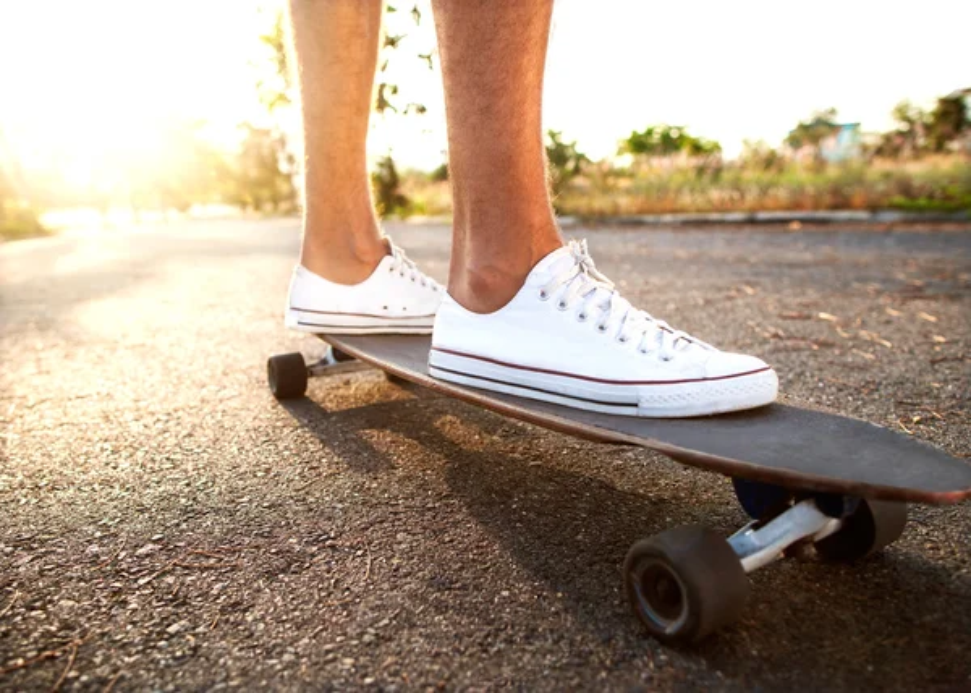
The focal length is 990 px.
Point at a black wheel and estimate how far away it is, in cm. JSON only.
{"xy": [685, 583], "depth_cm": 59.3}
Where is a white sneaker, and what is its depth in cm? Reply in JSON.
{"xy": [591, 348], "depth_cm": 76.4}
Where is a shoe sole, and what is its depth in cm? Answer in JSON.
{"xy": [610, 392], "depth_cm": 75.0}
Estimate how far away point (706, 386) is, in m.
0.721
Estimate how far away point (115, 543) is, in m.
0.742
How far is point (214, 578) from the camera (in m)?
0.691
